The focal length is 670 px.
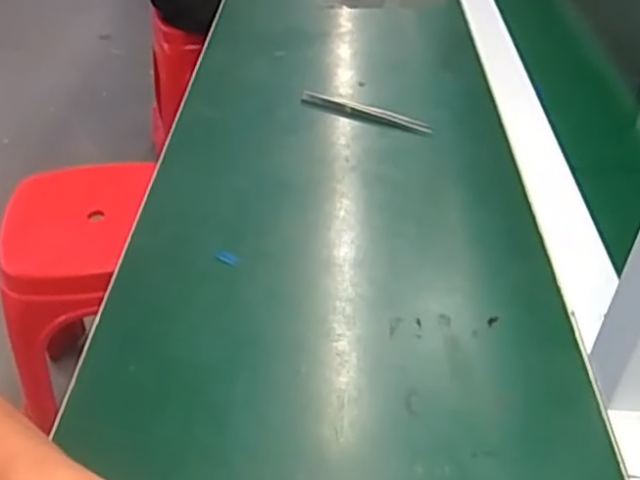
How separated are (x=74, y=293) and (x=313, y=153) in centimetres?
47.5

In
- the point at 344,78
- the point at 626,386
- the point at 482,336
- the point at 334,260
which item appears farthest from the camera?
the point at 344,78

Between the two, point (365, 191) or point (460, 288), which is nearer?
point (460, 288)

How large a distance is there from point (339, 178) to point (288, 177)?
0.139 feet

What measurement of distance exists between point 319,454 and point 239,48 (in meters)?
0.50

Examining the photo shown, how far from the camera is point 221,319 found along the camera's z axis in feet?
1.34

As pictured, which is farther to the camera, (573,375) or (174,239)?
(174,239)

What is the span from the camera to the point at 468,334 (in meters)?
0.41

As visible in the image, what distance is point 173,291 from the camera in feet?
1.42

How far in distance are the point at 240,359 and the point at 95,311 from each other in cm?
56.7

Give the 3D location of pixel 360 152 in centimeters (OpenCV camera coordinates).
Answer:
(3.4, -7.4, 57.0)

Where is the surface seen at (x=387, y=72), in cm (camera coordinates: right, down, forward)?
(6.8, -16.9, 68.7)

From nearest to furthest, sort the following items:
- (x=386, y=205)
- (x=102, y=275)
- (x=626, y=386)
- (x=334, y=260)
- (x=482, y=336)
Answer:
(x=626, y=386)
(x=482, y=336)
(x=334, y=260)
(x=386, y=205)
(x=102, y=275)

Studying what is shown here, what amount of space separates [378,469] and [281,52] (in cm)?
49.8

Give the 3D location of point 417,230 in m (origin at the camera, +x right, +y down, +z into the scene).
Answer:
(0.071, -0.006, 0.491)

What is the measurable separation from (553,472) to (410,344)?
0.362ft

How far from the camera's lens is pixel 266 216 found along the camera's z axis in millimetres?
503

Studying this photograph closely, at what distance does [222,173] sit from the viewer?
0.55 m

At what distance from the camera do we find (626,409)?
361 mm

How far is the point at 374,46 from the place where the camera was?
729mm

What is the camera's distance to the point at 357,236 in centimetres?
48.1

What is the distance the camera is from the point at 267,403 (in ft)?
1.22

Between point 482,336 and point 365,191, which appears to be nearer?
point 482,336
